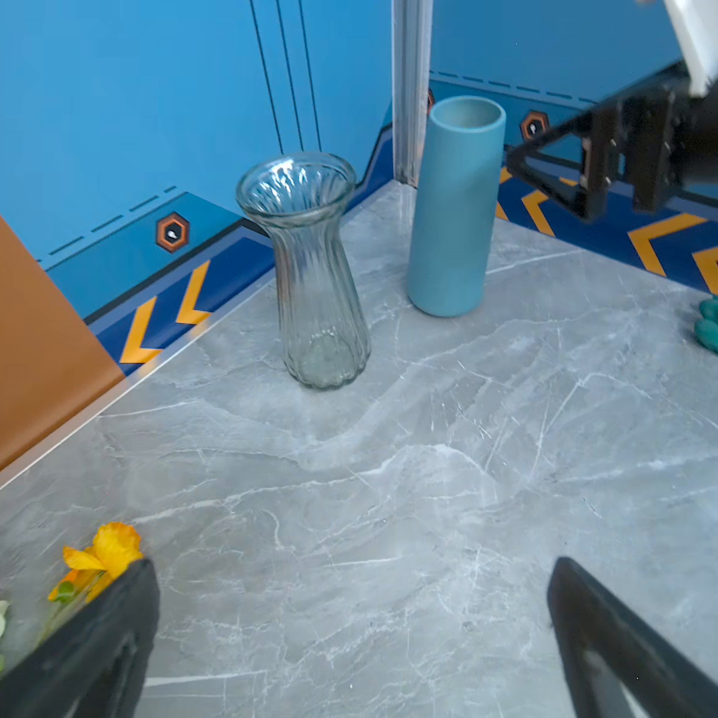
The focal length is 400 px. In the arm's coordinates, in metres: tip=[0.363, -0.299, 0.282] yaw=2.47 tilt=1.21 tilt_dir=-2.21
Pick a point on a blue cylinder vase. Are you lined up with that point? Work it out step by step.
Blue cylinder vase: pixel (454, 206)
Going straight down, the gripper lands at: (380, 691)
Gap right in the picture ~ 0.099 m
Gap up in the picture ~ 0.353 m
Picture right, in the arm's axes = (cos(yaw), sin(yaw)) = (cos(2.47), sin(2.47)) = (-0.783, 0.622)
Picture up, in the arm's axes = (-sin(yaw), cos(yaw)) = (-0.622, -0.783)
Move = gap right * picture right + gap up * picture up = 0.099 * (-0.783, 0.622) + 0.353 * (-0.622, -0.783) = (-0.297, -0.215) m
Goal = tip + move = (0.363, -0.299) + (-0.297, -0.215) = (0.066, -0.514) m
Length of the move = sqrt((-0.297)**2 + (-0.215)**2) = 0.367 m
Lined up (within 0.02 m)? 0.367 >= 0.02, so no
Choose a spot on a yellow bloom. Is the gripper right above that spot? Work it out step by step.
Yellow bloom: pixel (110, 550)
Going straight down, the gripper lands at: (380, 691)
Gap right in the picture ~ -0.226 m
Gap up in the picture ~ 0.091 m
Picture right, in the arm's axes = (cos(yaw), sin(yaw)) = (cos(2.47), sin(2.47)) = (-0.783, 0.622)
Picture up, in the arm's axes = (-sin(yaw), cos(yaw)) = (-0.622, -0.783)
Move = gap right * picture right + gap up * picture up = -0.226 * (-0.783, 0.622) + 0.091 * (-0.622, -0.783) = (0.120, -0.212) m
Goal = tip + move = (0.363, -0.299) + (0.120, -0.212) = (0.483, -0.511) m
Length of the move = sqrt(0.120**2 + (-0.212)**2) = 0.244 m
Lined up (within 0.02 m)? 0.244 >= 0.02, so no
